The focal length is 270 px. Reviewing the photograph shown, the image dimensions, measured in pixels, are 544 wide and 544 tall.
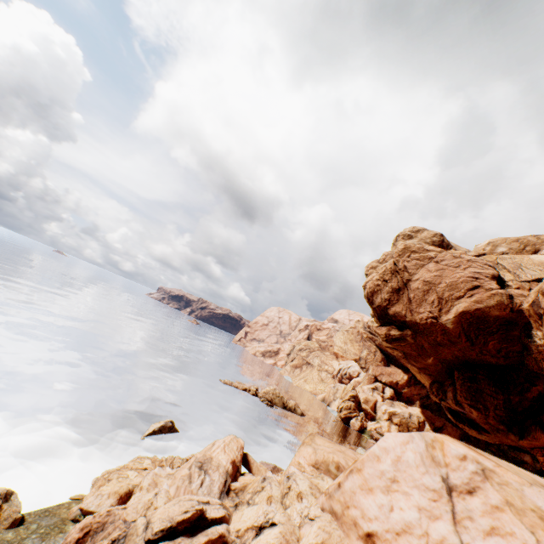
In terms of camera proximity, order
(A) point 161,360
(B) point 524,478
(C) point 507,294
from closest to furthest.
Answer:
(B) point 524,478, (C) point 507,294, (A) point 161,360

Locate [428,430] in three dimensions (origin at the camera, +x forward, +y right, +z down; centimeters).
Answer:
(5938, 3423, 3460)

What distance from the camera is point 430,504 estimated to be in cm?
845

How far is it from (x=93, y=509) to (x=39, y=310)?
47.2 m

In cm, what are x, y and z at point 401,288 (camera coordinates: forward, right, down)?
(3925, 1871, 239)

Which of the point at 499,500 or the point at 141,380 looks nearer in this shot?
the point at 499,500

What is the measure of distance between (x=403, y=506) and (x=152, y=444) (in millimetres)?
20584

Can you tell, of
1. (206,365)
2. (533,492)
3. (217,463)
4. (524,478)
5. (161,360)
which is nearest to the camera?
(533,492)

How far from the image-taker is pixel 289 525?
9664mm

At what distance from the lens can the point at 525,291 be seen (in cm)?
3045

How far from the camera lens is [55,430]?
19.0 m

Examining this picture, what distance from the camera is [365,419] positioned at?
61.3m

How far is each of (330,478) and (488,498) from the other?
19.5 ft

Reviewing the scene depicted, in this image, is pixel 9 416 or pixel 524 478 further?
pixel 9 416

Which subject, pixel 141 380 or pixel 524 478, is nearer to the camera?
pixel 524 478

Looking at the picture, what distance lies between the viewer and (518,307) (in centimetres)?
2922

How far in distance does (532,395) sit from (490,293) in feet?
41.2

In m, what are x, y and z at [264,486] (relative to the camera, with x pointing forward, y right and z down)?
(11.53, -0.31, 9.10)

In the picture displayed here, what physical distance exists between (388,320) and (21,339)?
158ft

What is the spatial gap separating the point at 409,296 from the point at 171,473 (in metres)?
34.6

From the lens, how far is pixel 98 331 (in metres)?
49.3

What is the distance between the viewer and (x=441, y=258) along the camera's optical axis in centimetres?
3762

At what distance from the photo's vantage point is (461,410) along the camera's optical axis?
3616 cm
